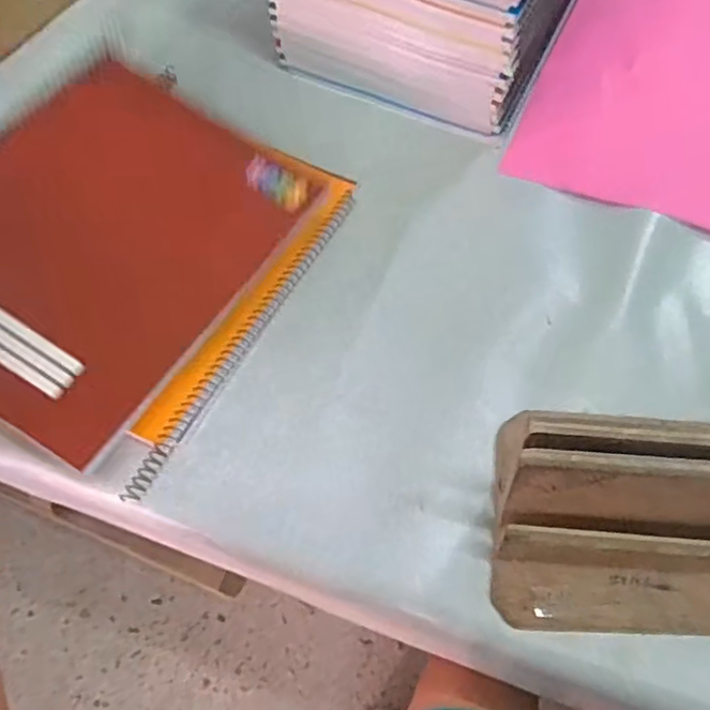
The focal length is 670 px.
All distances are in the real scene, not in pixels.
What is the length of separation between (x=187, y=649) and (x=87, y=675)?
0.161 metres

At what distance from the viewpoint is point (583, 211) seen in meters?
0.530

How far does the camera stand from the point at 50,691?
113.3cm

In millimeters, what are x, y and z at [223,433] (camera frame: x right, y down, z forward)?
(-82, 55, 466)

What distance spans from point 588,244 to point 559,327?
80mm

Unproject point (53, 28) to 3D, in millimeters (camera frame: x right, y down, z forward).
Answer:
(-247, -275, 651)

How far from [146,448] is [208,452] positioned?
0.037 metres

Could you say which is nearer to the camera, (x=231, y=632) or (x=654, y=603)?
(x=654, y=603)

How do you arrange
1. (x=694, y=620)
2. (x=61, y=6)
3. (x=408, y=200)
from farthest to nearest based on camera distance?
(x=61, y=6) > (x=408, y=200) > (x=694, y=620)

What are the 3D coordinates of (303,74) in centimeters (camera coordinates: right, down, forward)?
(-3.6, -23.7, 61.1)

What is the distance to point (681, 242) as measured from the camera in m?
0.501

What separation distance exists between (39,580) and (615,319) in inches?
42.17

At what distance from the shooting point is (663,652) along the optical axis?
36.7cm

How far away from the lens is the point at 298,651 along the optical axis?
1.110m

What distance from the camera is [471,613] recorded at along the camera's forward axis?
401 millimetres

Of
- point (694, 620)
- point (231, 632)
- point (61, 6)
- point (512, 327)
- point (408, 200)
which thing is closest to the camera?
point (694, 620)

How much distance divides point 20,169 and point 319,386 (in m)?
0.263

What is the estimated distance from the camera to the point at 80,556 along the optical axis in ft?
3.884

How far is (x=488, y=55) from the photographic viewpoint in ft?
1.660

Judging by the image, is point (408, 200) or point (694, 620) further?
point (408, 200)

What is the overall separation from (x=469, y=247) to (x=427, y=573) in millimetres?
250

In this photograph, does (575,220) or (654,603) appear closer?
(654,603)

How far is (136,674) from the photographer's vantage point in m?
1.122
